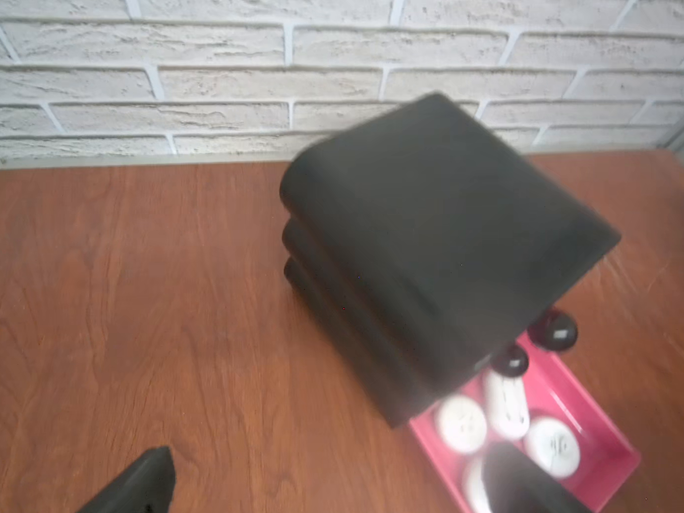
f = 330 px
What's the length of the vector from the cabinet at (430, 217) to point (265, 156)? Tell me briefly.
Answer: approx 38.3 centimeters
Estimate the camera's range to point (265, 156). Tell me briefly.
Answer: The depth is 54.5 centimeters.
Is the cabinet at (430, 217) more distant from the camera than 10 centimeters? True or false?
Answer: true
